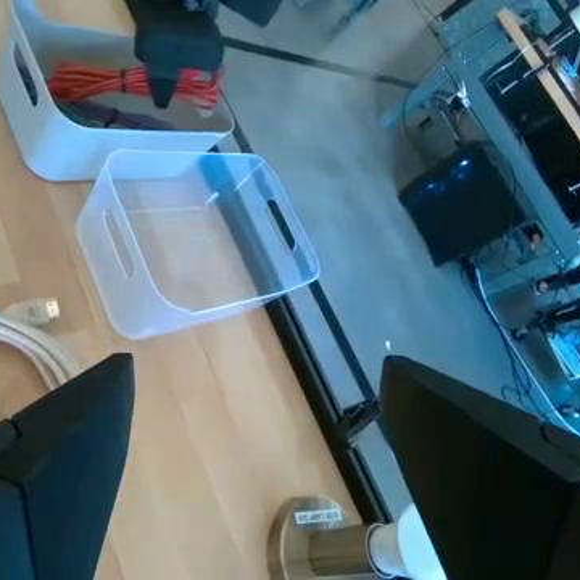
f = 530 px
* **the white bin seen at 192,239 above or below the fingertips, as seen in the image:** above
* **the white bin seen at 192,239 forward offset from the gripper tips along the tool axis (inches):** 16.2
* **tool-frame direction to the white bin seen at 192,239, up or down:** down
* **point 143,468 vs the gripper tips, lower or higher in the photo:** lower
